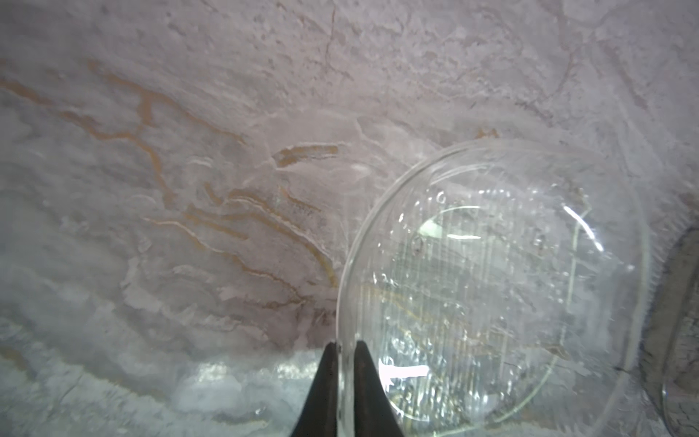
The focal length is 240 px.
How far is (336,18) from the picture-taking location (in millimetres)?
88

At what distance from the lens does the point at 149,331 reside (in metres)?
0.087

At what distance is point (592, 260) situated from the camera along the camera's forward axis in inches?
5.23

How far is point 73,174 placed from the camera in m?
0.077

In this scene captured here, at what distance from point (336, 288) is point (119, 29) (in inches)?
4.24

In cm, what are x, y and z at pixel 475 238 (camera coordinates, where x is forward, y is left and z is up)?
(11.4, -6.0, -1.1)

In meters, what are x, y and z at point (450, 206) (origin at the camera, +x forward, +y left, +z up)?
(0.109, -0.046, 0.003)

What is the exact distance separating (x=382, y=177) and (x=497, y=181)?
56 mm

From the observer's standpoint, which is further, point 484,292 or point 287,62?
point 484,292

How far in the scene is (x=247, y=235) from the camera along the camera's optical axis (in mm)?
91

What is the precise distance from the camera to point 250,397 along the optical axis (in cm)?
9.9

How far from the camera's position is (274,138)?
89 mm

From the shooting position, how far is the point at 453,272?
0.113 metres

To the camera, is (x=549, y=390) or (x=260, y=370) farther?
(x=549, y=390)

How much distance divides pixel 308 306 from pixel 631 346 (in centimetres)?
20.0

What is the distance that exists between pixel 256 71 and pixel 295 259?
6.4cm

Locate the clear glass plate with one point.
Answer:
(492, 288)

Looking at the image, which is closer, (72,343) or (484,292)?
(72,343)
